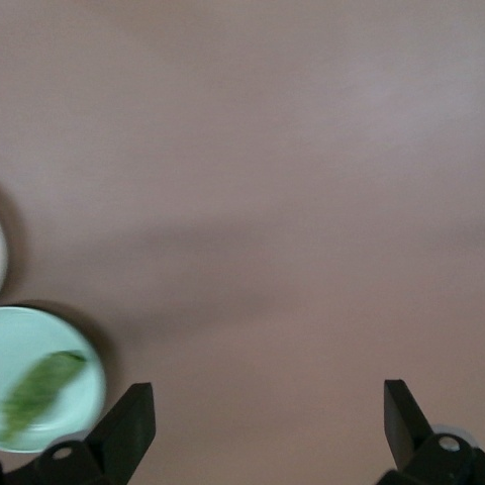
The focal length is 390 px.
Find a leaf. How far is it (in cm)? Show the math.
Position in the image: (32, 396)
Edge pixels: (21, 380), (50, 406)
Size in the image = √((50 − 21)² + (406 − 380)²) = 39 px
Real size ≈ 5.1 cm
Distance = focal length × real size / size in the image = 390 × 5.1 / 39 = 51.0 cm
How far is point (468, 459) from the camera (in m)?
0.098
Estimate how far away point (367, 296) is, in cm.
50.7
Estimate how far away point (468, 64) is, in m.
0.456
